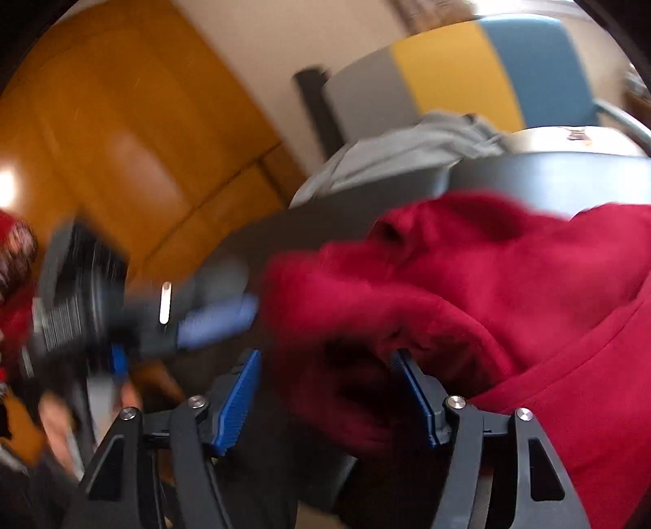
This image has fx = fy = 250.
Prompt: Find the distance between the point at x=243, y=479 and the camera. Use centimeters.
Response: about 18.1 cm

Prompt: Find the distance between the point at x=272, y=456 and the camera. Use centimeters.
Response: about 18.9 cm

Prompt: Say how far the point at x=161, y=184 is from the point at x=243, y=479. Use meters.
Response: about 1.137 m

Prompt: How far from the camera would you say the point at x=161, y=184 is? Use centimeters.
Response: about 87.2 cm

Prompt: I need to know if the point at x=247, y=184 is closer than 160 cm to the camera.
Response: yep

